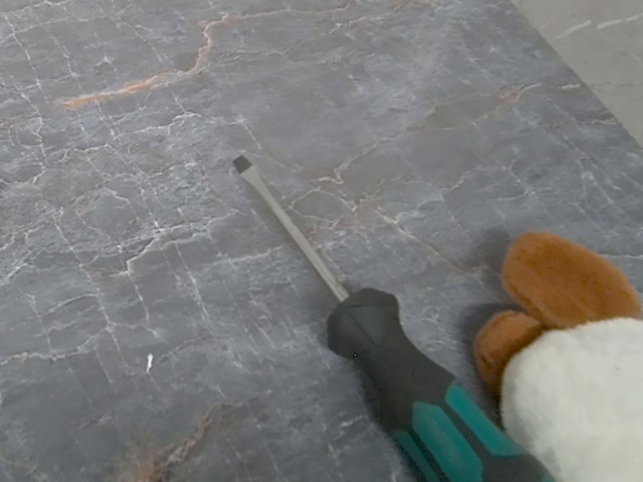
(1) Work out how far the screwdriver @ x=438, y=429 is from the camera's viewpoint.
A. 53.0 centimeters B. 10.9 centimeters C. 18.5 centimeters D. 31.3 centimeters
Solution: C
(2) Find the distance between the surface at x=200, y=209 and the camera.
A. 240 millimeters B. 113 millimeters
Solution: A
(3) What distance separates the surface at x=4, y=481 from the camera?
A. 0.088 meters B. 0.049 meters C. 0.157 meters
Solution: C
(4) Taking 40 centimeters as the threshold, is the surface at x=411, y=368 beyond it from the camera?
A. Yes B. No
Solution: B
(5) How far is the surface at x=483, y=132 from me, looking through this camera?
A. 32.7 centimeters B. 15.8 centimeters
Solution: A
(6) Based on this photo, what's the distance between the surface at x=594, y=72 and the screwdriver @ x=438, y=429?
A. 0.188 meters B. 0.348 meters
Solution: B
